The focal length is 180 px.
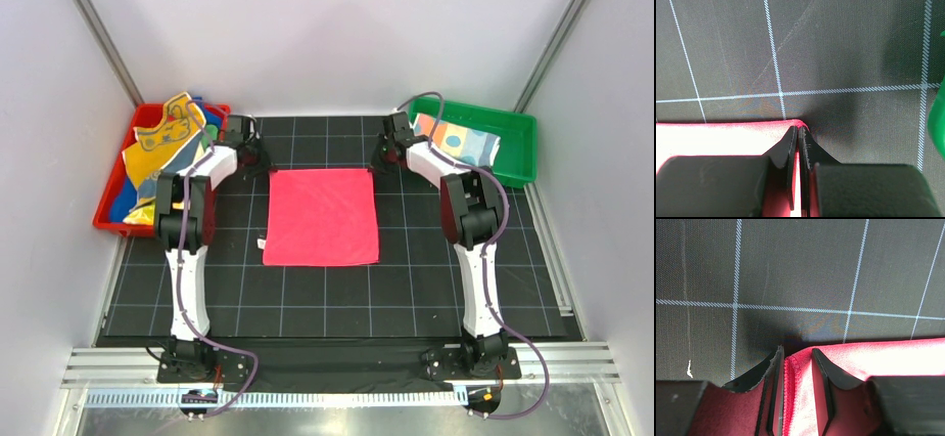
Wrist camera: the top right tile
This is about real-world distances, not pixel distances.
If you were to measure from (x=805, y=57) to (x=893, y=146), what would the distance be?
9.2 centimetres

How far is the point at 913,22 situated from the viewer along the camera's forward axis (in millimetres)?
102

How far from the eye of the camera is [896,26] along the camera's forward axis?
106mm

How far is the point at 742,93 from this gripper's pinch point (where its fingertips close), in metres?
0.067

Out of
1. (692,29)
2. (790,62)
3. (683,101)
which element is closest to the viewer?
(790,62)

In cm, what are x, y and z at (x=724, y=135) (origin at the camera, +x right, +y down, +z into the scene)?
(-8.2, 2.9, 18.9)

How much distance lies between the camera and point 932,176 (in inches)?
4.85

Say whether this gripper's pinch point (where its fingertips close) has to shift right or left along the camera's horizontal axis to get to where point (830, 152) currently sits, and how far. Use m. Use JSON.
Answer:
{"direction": "right", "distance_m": 0.028}

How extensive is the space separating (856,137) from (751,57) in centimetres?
11.1

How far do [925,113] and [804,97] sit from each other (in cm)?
8.5

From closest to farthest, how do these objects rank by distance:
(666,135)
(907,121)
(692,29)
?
(907,121)
(692,29)
(666,135)

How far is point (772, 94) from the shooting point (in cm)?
15.7

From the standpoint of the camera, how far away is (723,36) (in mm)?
160

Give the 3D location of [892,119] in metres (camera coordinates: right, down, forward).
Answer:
(0.064, 0.008, 0.122)

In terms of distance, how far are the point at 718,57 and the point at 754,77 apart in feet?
0.148

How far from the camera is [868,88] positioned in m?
0.123

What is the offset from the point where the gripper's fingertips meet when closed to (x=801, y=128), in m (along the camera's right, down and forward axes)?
(0.003, -0.003, -0.015)

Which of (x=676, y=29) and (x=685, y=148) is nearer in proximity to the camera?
(x=676, y=29)

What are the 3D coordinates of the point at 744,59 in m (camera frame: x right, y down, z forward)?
(-0.051, -0.044, 0.158)

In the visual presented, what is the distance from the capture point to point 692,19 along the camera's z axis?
169 mm

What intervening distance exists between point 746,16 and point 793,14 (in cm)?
4.3

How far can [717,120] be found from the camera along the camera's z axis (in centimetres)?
19.7

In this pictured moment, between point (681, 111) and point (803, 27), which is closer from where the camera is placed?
point (803, 27)

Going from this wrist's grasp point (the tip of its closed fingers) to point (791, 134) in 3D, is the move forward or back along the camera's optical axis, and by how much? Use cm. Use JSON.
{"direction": "back", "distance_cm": 3.1}

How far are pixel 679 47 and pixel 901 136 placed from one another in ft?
0.742

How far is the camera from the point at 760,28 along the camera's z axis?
14.2 cm

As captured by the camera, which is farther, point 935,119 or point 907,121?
point 907,121
